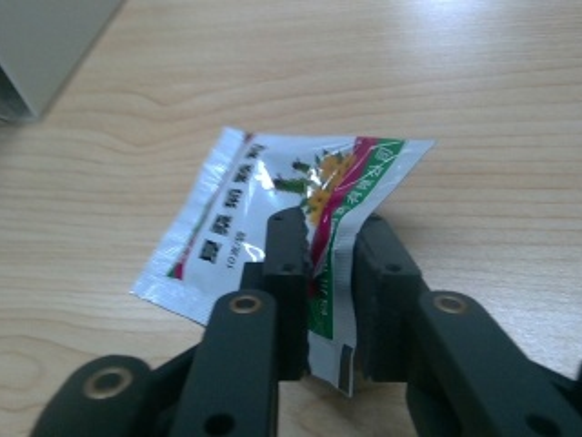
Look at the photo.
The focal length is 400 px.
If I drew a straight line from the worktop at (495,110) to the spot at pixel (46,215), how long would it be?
18.2 cm
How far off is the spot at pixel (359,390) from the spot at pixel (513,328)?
4.6 cm
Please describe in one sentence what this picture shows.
A black two-fingered gripper holds a small white packet with green and magenta bands and printed characters above a light wood-grain surface, with part of a grey object visible in the upper left corner.
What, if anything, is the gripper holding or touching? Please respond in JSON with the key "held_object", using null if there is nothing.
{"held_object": "white printed packet"}
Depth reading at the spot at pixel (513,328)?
10.7 cm
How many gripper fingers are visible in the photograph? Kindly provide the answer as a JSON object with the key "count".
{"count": 2}
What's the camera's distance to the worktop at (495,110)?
14.6 cm
